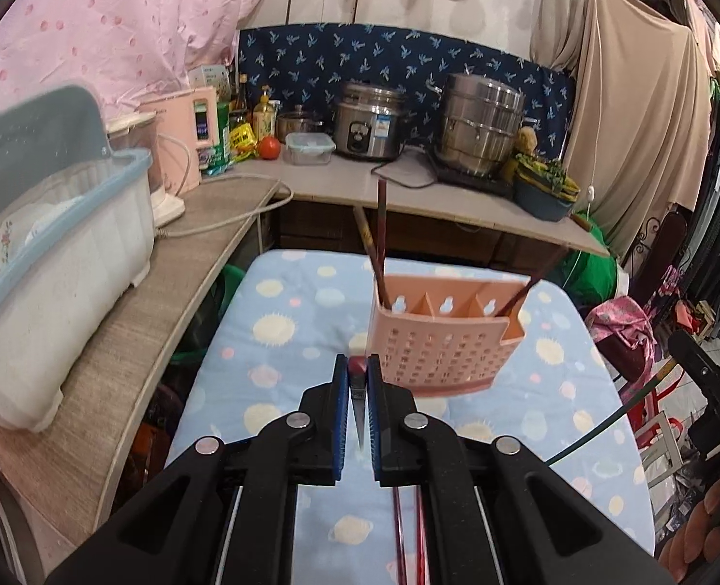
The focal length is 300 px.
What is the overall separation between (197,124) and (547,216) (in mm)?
1045

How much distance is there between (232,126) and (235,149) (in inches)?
3.92

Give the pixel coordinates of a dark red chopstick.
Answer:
(357, 364)

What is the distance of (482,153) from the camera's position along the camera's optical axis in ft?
2.606

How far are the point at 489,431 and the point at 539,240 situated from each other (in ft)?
2.537

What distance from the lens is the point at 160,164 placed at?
50.5 centimetres

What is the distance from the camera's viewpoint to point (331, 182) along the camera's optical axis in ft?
2.501

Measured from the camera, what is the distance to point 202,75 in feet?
2.403

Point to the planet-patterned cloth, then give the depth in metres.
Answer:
(279, 338), 0.410 metres

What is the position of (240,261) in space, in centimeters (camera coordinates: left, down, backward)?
(33.3, -8.6, -78.0)

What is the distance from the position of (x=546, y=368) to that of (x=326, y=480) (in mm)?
462

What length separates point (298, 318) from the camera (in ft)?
1.448

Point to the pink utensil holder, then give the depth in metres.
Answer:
[436,343], 0.293 metres

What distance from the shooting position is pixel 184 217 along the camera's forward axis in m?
0.506

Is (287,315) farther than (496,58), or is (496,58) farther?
(496,58)

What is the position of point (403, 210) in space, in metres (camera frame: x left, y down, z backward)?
(-0.107, -0.202, -0.708)

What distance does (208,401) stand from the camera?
31.8cm

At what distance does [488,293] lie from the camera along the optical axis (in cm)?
33.3

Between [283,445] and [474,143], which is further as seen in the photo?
[474,143]
